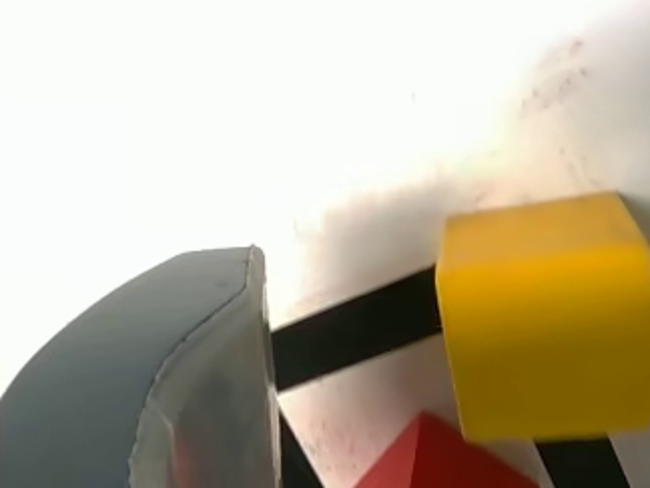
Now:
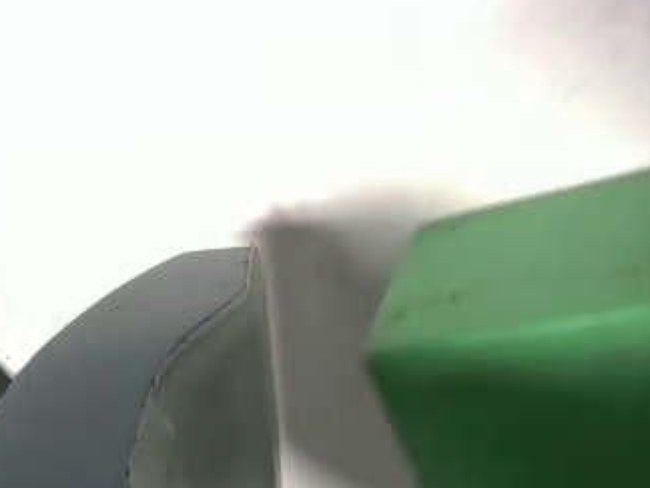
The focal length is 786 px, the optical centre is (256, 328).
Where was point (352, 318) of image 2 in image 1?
out of view
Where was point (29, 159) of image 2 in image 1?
out of view
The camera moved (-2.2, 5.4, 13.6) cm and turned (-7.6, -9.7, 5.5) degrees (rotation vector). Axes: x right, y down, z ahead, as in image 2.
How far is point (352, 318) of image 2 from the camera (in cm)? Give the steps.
In image 1: out of view, so can't triangulate
Depth by eye ~ 15.4 cm
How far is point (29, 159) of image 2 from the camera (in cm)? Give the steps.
In image 1: out of view, so can't triangulate
Depth by eye ~ 16.0 cm
